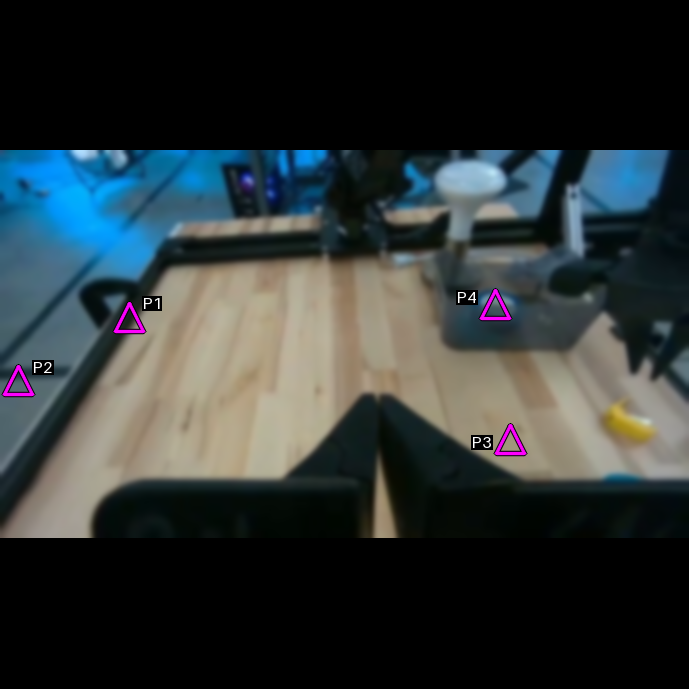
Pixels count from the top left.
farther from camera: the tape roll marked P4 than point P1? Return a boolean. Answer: False
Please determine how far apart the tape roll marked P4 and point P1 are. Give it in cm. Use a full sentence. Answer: The segment joining the tape roll marked P4 and point P1 has a length of 53.7 centimetres.
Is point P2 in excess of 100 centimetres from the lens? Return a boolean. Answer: True
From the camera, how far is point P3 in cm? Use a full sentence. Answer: Point P3 appears at a camera distance of 37.1 centimetres.
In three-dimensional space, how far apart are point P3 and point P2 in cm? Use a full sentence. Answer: The segment joining point P3 and point P2 has a length of 217.1 centimetres.
